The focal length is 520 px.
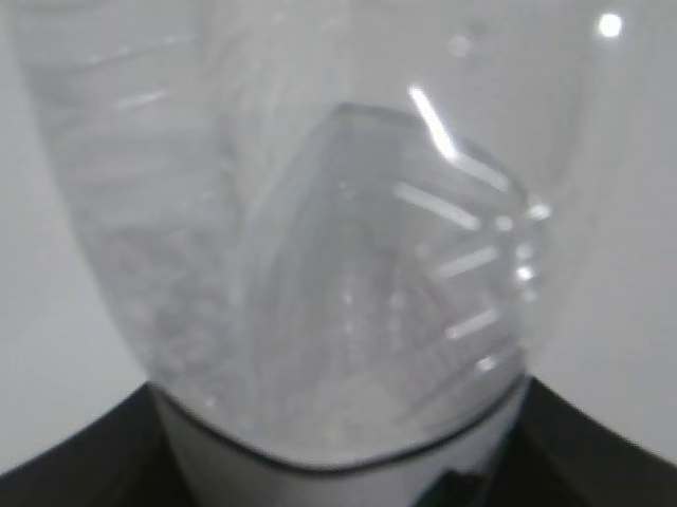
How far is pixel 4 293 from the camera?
0.273 m

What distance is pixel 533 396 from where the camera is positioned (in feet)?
0.285

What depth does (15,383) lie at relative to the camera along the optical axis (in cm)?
26.7

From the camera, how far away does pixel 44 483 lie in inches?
2.47

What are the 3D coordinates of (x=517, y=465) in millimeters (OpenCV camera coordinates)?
(26, 34, 77)

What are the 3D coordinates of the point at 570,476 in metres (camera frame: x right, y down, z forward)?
(0.028, 0.030, 0.063)

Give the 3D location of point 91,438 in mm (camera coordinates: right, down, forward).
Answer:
(-35, 29, 74)

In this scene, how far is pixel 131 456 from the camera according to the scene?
2.72 inches

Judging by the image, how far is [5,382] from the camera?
10.50 inches

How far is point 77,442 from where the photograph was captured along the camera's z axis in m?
0.073

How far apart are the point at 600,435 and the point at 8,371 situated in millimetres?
286

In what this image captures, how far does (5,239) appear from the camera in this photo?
0.907 ft

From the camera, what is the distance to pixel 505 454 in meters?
0.082

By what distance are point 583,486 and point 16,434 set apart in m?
0.289

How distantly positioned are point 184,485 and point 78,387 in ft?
0.710

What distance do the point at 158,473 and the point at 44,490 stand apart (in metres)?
0.015
